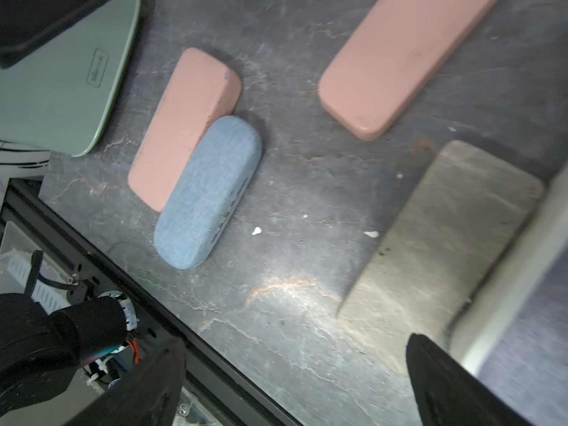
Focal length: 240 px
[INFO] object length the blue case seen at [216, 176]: 15.7 cm
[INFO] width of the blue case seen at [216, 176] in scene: 6.2 cm
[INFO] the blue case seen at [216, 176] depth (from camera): 22.7 cm
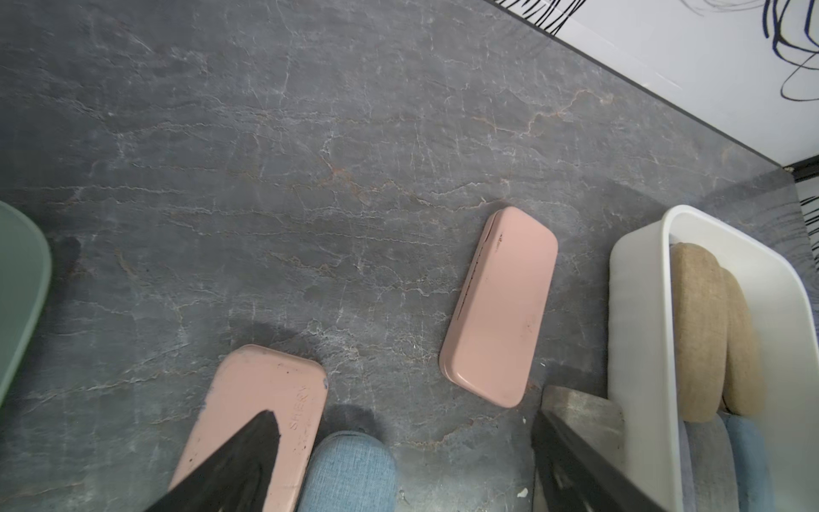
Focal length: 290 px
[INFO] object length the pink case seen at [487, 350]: 16.0 cm
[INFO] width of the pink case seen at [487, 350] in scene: 7.5 cm
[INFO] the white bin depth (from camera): 27.0 cm
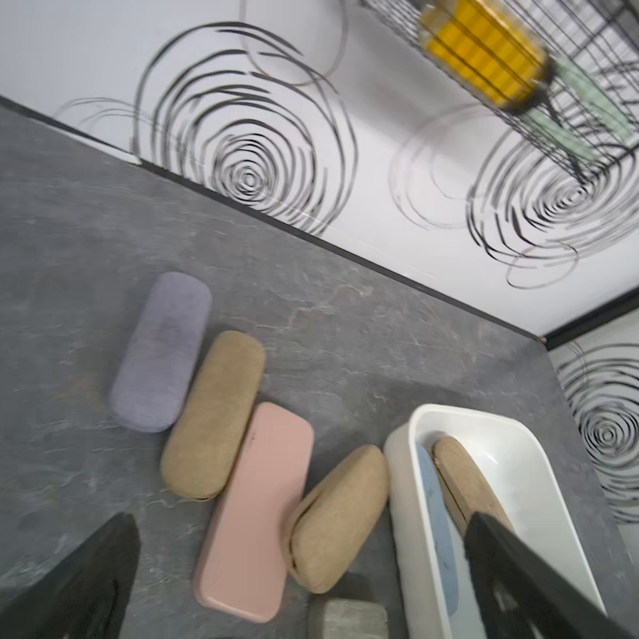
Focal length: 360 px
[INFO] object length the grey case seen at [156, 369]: 15.3 cm
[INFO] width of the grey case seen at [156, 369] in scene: 6.0 cm
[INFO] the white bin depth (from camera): 49.6 cm
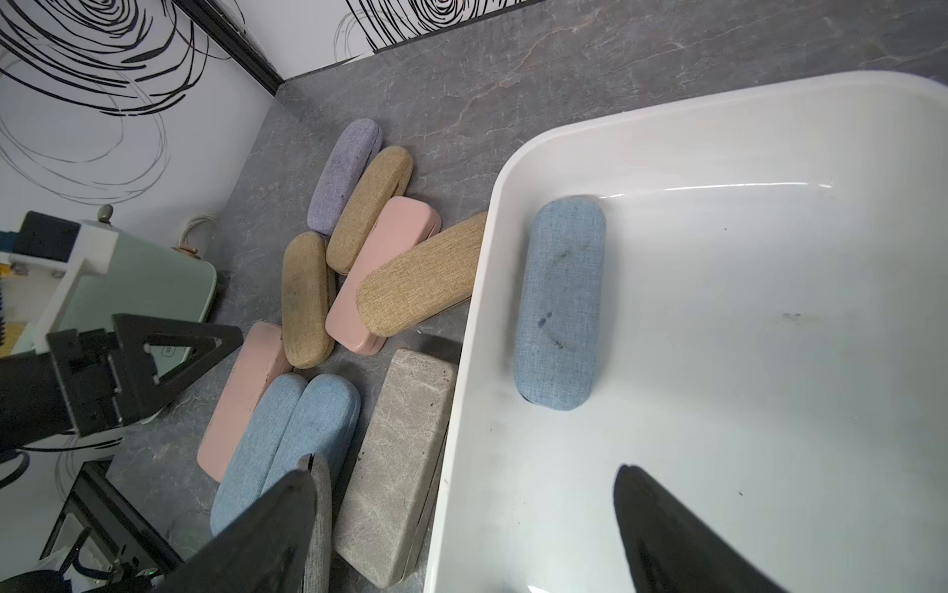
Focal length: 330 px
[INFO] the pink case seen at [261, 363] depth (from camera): 38.3 cm
